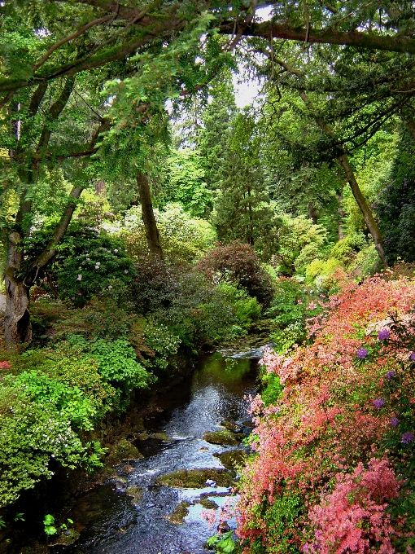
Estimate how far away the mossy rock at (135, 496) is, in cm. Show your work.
Opposite edges: (135, 486), (135, 505)
Real size ~ 24.5 cm
Size in pixels = 505 - 486 = 19 px
Focal length ~ 440 px
Distance = focal length * real size / size in pixels = 440 * 24.5 / 19 = 567.4 cm
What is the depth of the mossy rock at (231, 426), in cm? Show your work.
Opposite edges: (223, 420), (239, 431)
Real size ~ 34.3 cm
Size in pixels = sqrt((239 - 223)**2 + (431 - 420)**2) = 19 px
Distance = focal length * real size / size in pixels = 440 * 34.3 / 19 = 794.3 cm
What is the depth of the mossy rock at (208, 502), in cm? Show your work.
Opposite edges: (200, 496), (217, 508)
Real size ~ 25.0 cm
Size in pixels = sqrt((217 - 200)**2 + (508 - 496)**2) = 21 px
Distance = focal length * real size / size in pixels = 440 * 25.0 / 21 = 523.8 cm
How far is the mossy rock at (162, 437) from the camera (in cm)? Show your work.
Opposite edges: (150, 433), (172, 441)
Real size ~ 38.1 cm
Size in pixels = sqrt((172 - 150)**2 + (441 - 433)**2) = 23 px
Distance = focal length * real size / size in pixels = 440 * 38.1 / 23 = 728.9 cm
